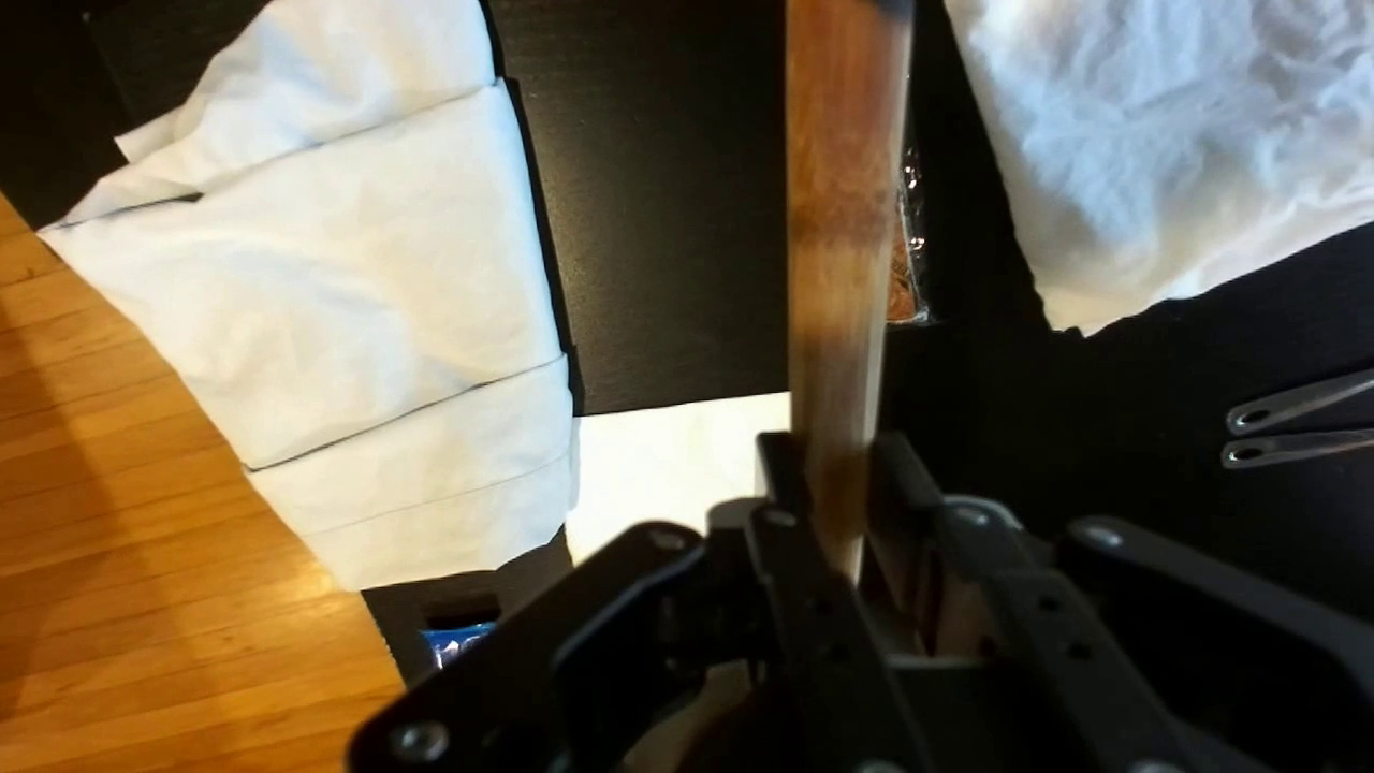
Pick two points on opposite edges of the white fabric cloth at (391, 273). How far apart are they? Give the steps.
Real size ≈ 27.2 cm
Endpoints: (212, 64), (570, 483)
Apparent size = √((570 − 212)² + (483 − 64)²) = 551 px
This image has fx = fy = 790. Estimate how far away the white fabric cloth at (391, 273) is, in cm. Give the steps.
Distance from the camera = focal length × real size ÷ apparent size = 790 × 27.2 ÷ 551 = 39.0 cm
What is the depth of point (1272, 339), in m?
0.458
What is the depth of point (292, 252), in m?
0.408
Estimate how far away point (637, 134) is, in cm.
41.3
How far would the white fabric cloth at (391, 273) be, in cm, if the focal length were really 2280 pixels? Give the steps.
Distance from the camera = focal length × real size ÷ apparent size = 2280 × 27.2 ÷ 551 = 112.6 cm
